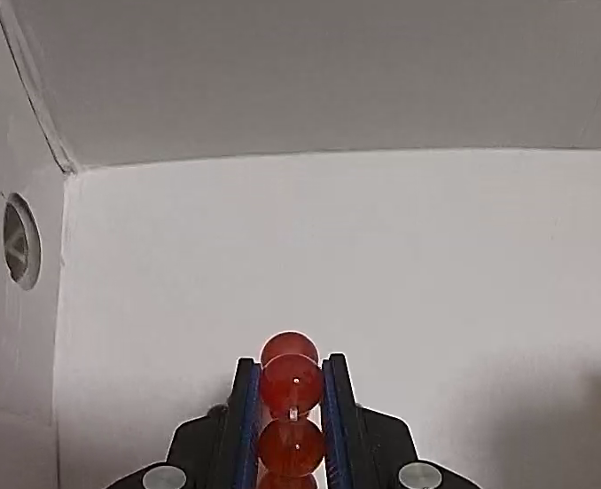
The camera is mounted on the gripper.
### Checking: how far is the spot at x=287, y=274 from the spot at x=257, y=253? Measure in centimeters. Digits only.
1.5

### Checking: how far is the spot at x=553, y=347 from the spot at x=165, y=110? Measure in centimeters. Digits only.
19.3

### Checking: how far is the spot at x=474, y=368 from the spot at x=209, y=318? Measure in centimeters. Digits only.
11.0

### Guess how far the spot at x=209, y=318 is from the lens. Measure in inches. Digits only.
8.3

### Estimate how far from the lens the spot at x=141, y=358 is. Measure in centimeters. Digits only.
20.1

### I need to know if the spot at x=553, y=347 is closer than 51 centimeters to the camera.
yes

